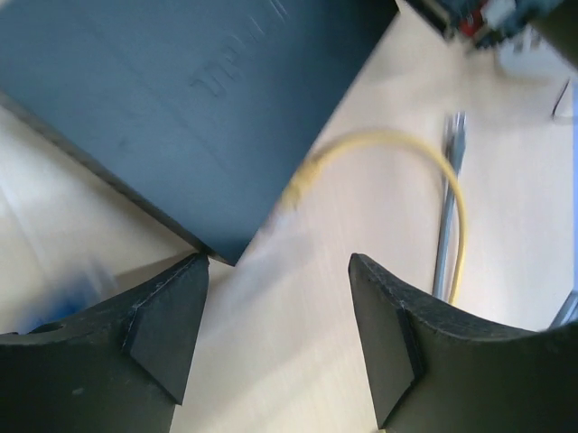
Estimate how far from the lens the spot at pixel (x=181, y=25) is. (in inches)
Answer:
Roughly 4.1in from the viewpoint.
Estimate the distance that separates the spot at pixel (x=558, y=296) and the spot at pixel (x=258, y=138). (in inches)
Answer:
It's about 21.9in.
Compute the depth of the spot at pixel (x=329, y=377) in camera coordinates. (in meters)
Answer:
Around 0.211m.
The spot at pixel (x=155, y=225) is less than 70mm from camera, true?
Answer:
no
